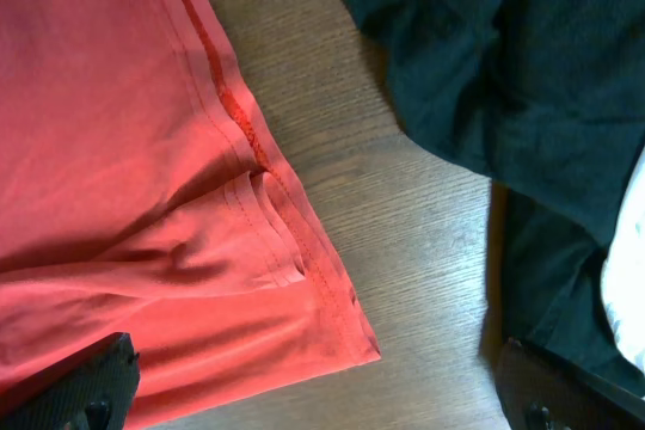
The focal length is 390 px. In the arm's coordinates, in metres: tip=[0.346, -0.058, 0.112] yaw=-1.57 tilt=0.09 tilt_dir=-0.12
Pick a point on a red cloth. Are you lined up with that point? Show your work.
Red cloth: at (130, 225)
Spot straight below the gripper: (315, 204)
Error right in the picture ≈ -0.102 m
Error up in the picture ≈ -0.012 m
Picture right, in the arm's axes = (cos(yaw), sin(yaw)) = (cos(-1.57), sin(-1.57)) = (0.001, -1.000)
Picture up, in the arm's axes = (-sin(yaw), cos(yaw)) = (1.000, 0.001)
Move = error right · picture right + error up · picture up = -0.102 · (0.001, -1.000) + (-0.012) · (1.000, 0.001) = (-0.012, 0.102) m
Goal = tip + move = (0.346, -0.058) + (-0.012, 0.102) = (0.334, 0.044) m
Distance to move = √((-0.012)² + 0.102²) = 0.103 m
Lined up (within 0.02 m)? 0.103 ≥ 0.02, so no
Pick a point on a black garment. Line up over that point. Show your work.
Black garment: at (528, 81)
Spot straight below the gripper: (315, 204)
Error right in the picture ≈ 0.093 m
Error up in the picture ≈ 0.064 m
Picture right, in the arm's axes = (cos(yaw), sin(yaw)) = (cos(-1.57), sin(-1.57)) = (0.001, -1.000)
Picture up, in the arm's axes = (-sin(yaw), cos(yaw)) = (1.000, 0.001)
Move = error right · picture right + error up · picture up = 0.093 · (0.001, -1.000) + 0.064 · (1.000, 0.001) = (0.064, -0.093) m
Goal = tip + move = (0.346, -0.058) + (0.064, -0.093) = (0.410, -0.151) m
Distance to move = √(0.064² + (-0.093)²) = 0.113 m
Lined up to begin with (within 0.02 m)? 0.113 ≥ 0.02, so no
